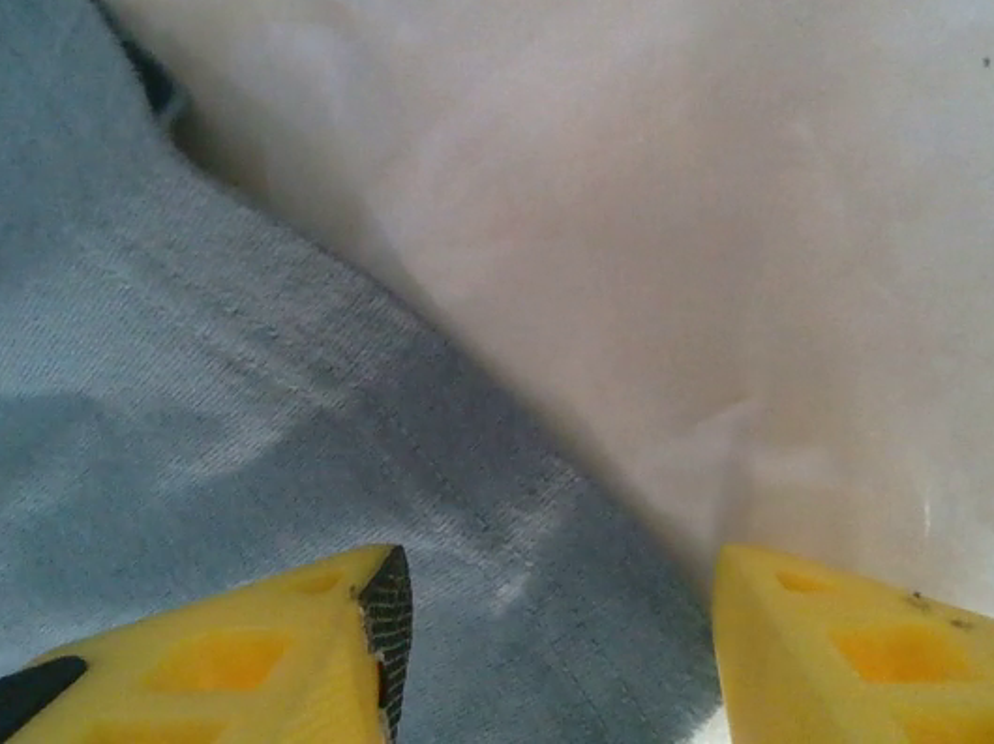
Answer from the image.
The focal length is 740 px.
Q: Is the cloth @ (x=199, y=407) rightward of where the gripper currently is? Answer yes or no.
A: no
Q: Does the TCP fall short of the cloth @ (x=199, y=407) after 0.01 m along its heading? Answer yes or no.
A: yes
